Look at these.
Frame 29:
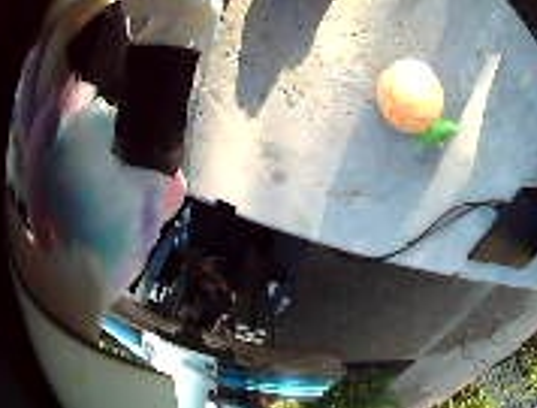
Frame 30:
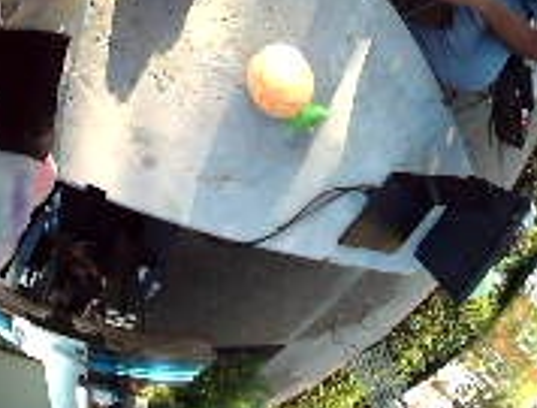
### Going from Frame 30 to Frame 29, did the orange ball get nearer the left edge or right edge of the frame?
Right edge

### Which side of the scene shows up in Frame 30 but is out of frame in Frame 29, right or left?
Right

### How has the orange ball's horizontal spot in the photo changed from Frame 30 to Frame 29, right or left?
Right

